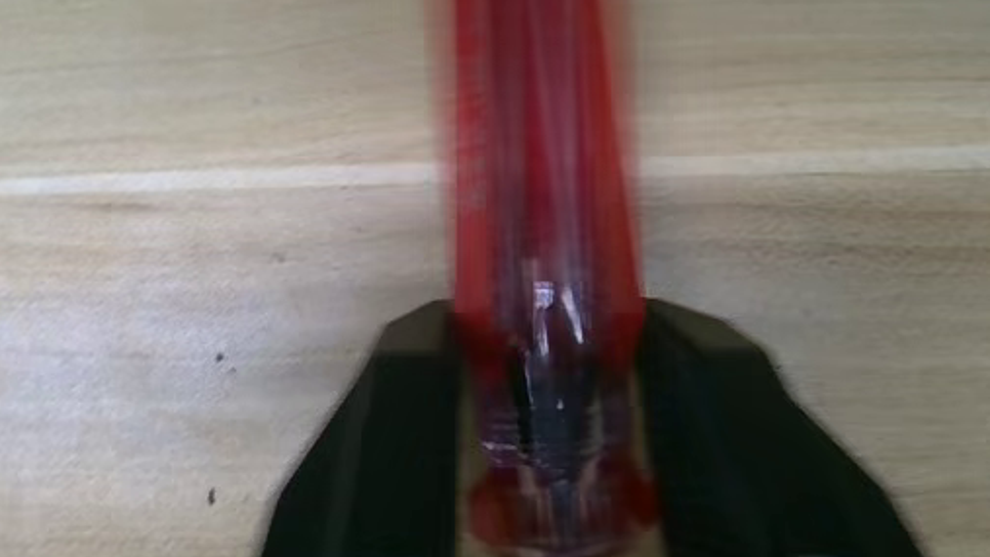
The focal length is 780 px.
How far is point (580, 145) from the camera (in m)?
0.093
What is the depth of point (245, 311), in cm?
10.8
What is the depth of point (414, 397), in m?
0.075
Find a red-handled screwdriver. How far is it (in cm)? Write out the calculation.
Location: (541, 212)
Edges: (456, 285), (635, 278)
Apparent span = sqrt((635 - 456)^2 + (285 - 278)^2) = 179 px
Real span ≈ 2.2 cm
Depth = focal length * real span / apparent span = 780 * 2.2 / 179 = 9.6 cm
